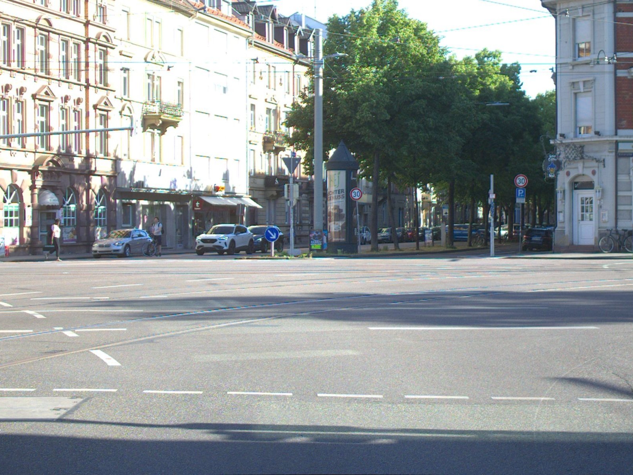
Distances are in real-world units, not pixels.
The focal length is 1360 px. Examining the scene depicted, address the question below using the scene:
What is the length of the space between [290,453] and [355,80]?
6107cm

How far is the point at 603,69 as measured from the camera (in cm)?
5819

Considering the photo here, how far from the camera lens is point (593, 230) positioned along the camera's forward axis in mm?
59152

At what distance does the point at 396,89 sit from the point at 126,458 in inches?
2383

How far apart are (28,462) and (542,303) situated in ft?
47.9

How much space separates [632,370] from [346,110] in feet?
184

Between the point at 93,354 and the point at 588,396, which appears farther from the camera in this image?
the point at 93,354

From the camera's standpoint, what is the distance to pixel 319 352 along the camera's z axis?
46.4 feet

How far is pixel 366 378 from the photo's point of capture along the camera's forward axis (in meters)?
12.1

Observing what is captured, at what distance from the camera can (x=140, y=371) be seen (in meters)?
12.3

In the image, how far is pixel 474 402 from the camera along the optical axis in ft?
35.4

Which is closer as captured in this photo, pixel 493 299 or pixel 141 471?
pixel 141 471

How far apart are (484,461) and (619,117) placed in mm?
51018

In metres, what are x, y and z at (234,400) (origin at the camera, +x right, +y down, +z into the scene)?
(-0.63, 1.25, 10.48)

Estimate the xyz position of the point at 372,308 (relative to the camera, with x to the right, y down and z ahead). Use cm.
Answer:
(83, 106, 2012)

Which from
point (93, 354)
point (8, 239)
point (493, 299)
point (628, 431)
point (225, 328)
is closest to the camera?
point (628, 431)

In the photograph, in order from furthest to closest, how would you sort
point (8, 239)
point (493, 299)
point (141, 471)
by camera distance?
point (8, 239) → point (493, 299) → point (141, 471)

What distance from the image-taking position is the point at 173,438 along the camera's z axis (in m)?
8.84

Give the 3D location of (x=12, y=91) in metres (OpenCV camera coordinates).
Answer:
(-14.49, -6.91, 64.59)

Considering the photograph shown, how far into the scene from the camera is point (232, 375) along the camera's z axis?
39.5 feet

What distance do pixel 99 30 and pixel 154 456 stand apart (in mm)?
67356

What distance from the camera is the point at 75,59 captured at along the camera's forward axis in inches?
2804
